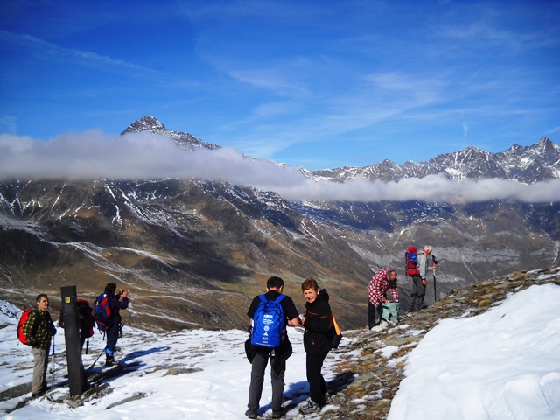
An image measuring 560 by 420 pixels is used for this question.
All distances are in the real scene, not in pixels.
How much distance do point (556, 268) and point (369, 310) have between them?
7.94 m

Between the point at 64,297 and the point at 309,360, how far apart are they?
8.51 metres

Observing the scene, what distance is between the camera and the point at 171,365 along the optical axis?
722 inches

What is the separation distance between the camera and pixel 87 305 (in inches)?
655

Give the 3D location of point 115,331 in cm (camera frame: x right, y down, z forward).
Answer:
(-684, 502, 1847)

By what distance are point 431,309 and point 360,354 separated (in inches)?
189

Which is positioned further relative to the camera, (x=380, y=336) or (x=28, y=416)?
(x=380, y=336)

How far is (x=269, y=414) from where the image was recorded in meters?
11.3

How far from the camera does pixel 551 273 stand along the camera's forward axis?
58.4 ft

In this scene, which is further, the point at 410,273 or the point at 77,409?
the point at 410,273

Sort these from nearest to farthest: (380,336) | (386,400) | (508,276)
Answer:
(386,400), (380,336), (508,276)

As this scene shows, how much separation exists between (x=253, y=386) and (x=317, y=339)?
196 centimetres

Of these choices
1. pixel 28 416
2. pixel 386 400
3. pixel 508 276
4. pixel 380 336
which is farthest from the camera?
pixel 508 276

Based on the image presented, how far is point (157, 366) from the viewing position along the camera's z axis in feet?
60.3

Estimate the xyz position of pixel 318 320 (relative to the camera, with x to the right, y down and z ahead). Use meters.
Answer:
(0.93, 2.69, 10.83)

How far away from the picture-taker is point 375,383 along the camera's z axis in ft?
39.2

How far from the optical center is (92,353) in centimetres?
2150

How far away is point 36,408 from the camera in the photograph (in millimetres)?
13453

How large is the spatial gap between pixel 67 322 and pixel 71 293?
92 centimetres

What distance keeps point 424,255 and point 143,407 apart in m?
15.0

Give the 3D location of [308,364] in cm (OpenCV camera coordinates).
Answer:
(70, 378, 1091)

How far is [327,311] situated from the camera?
423 inches

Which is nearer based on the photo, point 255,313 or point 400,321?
point 255,313
